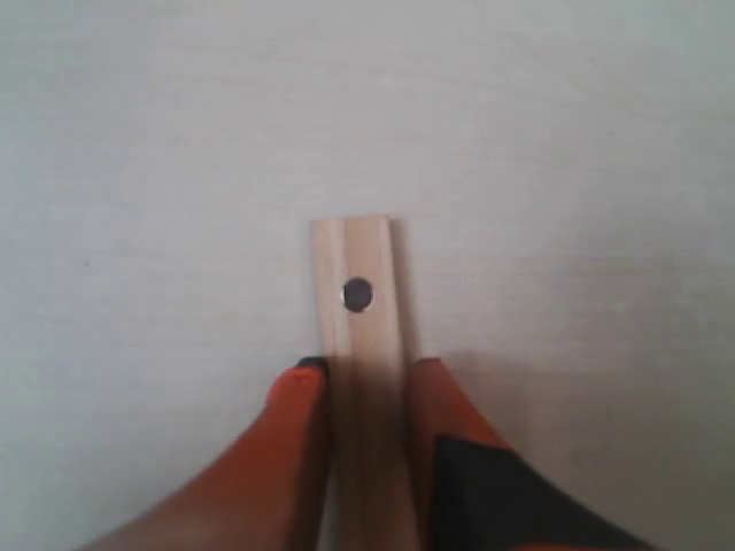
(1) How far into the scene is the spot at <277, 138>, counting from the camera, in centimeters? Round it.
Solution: approximately 13 cm
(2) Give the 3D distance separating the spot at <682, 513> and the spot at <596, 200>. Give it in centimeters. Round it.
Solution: approximately 8 cm
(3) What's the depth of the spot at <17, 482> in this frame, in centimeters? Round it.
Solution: approximately 12 cm
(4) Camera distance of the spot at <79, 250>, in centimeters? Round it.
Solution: approximately 12 cm
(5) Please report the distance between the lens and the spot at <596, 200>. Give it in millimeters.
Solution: approximately 139 mm
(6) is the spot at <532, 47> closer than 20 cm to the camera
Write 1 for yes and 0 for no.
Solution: 1
